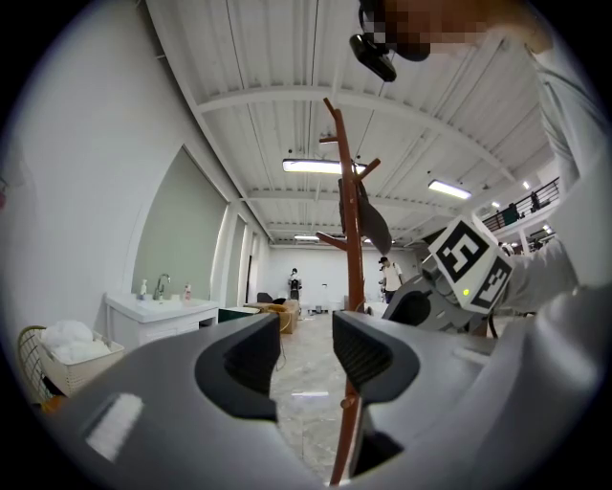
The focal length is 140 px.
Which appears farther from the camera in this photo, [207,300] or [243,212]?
[243,212]

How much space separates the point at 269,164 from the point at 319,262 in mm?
3233

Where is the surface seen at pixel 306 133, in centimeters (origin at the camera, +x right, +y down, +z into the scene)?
(-1.4, -138.2, 155.8)

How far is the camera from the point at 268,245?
449.5 centimetres

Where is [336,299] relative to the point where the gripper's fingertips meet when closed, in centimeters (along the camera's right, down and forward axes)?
(90.1, 173.3, 425.5)

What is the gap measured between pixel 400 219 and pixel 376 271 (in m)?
1.791

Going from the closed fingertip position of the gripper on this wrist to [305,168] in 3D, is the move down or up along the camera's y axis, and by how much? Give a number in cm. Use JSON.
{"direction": "up", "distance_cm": 102.3}

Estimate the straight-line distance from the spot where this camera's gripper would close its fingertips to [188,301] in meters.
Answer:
1.719

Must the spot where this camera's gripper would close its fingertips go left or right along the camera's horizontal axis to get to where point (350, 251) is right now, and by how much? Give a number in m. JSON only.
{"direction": "right", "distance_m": 0.084}

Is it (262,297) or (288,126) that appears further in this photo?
(262,297)

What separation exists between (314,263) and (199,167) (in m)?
3.796

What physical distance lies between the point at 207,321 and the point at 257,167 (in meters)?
2.257

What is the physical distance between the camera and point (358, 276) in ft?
0.918

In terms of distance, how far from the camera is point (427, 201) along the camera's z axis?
2.683m

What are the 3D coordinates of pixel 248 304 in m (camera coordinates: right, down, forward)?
(-1.284, 1.338, 2.846)

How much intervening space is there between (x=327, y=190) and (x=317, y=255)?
2.316m

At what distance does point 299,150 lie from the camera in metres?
1.827

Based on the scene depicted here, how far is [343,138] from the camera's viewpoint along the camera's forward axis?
402 mm

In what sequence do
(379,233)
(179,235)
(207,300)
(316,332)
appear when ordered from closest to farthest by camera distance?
(379,233)
(179,235)
(207,300)
(316,332)

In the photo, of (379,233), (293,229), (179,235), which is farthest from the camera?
(293,229)

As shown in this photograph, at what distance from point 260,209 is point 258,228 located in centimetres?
72.0

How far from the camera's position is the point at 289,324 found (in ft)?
8.703

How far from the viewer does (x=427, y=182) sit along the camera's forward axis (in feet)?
6.986

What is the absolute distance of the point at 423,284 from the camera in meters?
0.168

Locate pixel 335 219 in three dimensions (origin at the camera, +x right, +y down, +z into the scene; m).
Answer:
(0.749, -0.637, 3.833)

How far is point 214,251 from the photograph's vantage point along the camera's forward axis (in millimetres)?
2170
